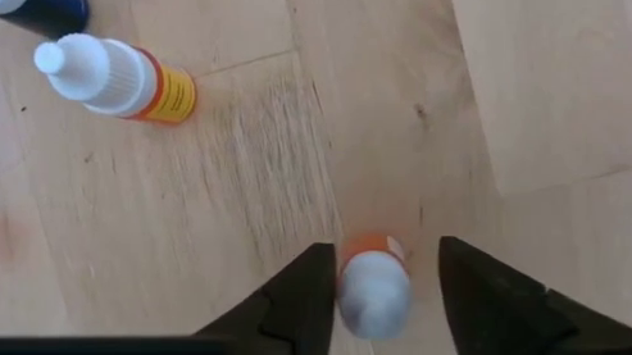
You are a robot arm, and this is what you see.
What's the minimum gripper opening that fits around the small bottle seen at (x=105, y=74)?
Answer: Maybe 1.6 cm.
